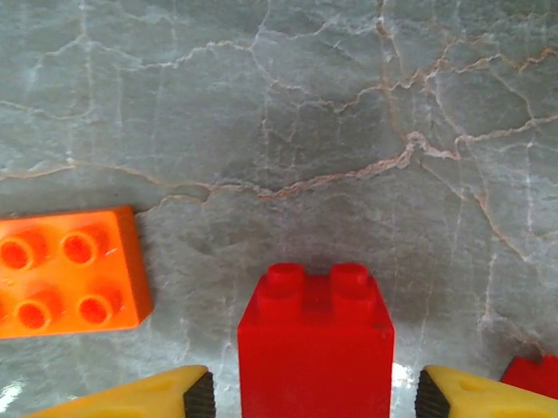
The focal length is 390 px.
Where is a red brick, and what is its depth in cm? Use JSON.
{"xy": [315, 369], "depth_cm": 7.9}
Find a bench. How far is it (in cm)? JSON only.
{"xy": [389, 120], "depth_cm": 9.7}
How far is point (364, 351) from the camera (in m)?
0.08
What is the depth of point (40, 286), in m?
0.10
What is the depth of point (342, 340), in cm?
7.7
